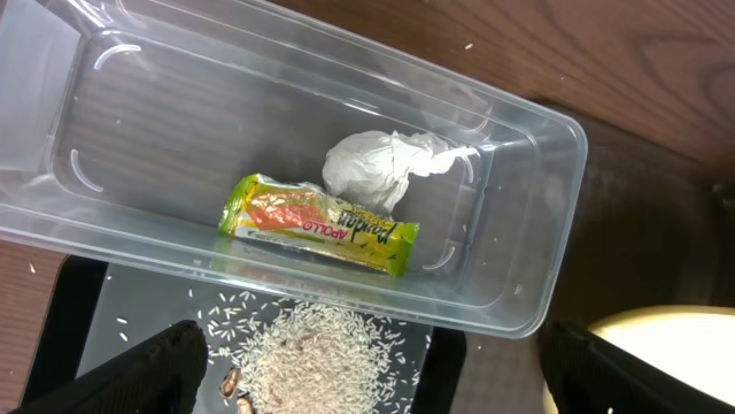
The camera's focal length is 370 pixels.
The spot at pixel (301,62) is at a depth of 9.6 inches.
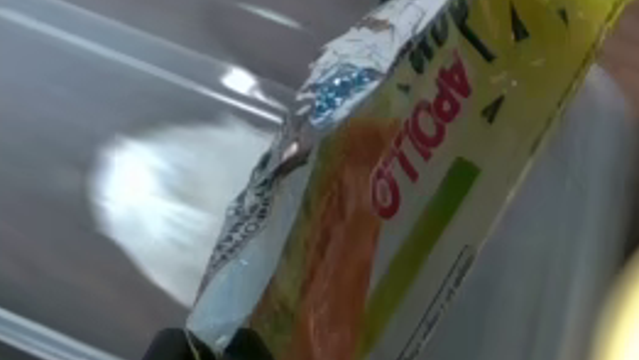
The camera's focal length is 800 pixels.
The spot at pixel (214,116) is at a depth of 12.8 inches.
